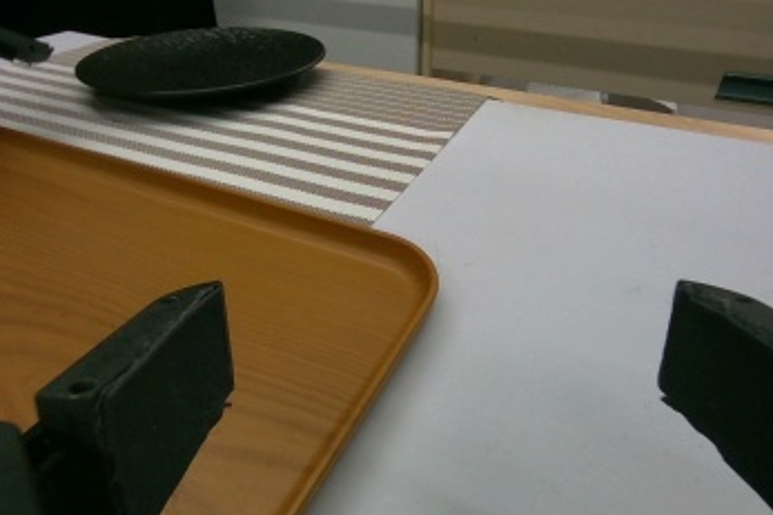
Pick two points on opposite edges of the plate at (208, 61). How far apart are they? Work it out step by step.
Real span: about 20.0 cm
Edge pixels: (76, 70), (323, 55)
Span in pixels = sqrt((323 - 76)^2 + (70 - 55)^2) = 247 px
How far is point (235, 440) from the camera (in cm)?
15.2
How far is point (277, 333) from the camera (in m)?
0.188
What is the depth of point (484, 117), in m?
0.373
